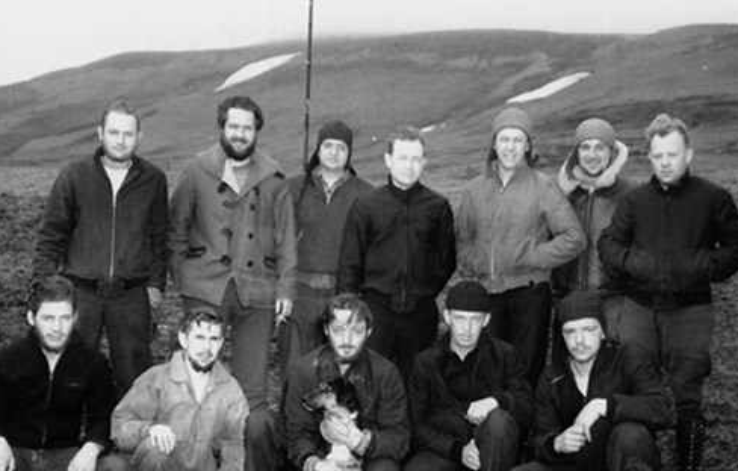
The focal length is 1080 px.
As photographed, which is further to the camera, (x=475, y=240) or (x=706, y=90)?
(x=706, y=90)

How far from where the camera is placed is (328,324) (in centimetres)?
606

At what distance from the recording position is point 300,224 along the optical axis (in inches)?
289

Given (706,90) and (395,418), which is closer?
(395,418)

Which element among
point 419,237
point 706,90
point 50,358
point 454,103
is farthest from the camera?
point 454,103

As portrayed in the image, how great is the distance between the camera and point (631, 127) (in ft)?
114

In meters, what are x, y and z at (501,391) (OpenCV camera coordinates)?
(0.77, 0.91, 6.30)

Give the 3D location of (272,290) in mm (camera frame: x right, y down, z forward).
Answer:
(-633, 359, 7097)

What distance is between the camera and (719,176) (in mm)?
25627

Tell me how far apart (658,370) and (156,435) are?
3.01 meters

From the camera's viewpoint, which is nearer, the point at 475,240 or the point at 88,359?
the point at 88,359

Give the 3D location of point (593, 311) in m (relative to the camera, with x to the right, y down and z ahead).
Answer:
(1.24, 0.42, 6.01)

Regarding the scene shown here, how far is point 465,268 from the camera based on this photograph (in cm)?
741

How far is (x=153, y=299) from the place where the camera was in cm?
706

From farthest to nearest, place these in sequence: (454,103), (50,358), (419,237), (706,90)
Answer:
(454,103), (706,90), (419,237), (50,358)

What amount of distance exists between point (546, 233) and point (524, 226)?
0.19m

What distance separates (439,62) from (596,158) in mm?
57263

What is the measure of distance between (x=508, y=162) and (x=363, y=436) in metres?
2.14

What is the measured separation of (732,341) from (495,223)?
507 cm

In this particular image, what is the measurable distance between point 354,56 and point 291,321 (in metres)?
59.1

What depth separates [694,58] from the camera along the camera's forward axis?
51887mm

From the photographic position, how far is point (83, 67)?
77921 millimetres

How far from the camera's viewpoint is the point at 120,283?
6733 mm
